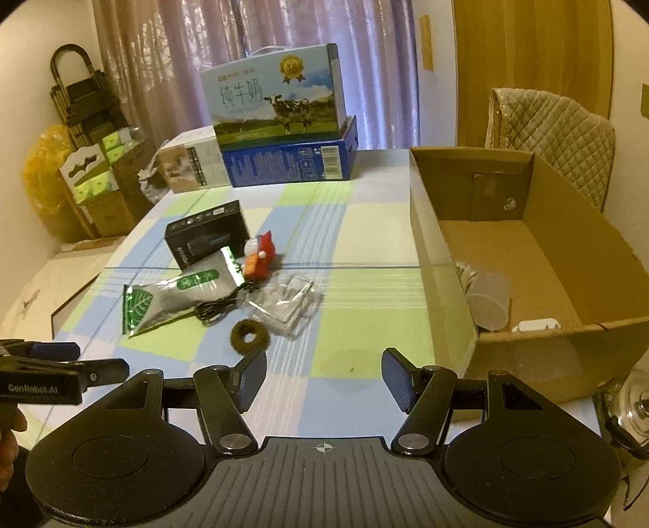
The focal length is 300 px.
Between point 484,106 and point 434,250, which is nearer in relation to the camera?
point 434,250

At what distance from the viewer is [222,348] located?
0.35 m

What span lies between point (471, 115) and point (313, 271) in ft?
1.95

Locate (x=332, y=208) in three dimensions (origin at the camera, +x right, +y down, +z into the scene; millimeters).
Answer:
(17, -133, 546)

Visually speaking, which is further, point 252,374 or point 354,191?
point 354,191

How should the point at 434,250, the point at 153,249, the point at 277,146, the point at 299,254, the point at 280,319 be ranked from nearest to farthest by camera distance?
the point at 434,250, the point at 280,319, the point at 299,254, the point at 153,249, the point at 277,146

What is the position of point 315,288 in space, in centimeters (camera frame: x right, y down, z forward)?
(-1.0, 0.9, 40.6)

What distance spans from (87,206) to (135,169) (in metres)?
0.30

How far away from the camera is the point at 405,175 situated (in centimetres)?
61.0

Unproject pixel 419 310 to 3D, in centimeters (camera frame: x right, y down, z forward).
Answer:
(11.5, 3.4, 35.3)

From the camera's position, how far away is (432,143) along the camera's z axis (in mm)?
1044

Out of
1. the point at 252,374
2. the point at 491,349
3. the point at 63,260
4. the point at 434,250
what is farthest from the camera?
the point at 63,260

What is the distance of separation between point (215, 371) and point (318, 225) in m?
0.43

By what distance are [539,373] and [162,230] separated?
2.244ft

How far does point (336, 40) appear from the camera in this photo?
1.15m

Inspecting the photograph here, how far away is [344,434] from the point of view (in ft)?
0.83

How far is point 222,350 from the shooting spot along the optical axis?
347 millimetres

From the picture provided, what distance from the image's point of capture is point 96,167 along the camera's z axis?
1145 millimetres

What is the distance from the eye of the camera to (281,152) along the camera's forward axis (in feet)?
1.97

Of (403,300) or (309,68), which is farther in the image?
(309,68)

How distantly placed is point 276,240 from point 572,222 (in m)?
0.45

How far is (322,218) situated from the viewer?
0.53m

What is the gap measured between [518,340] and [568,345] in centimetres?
4.8
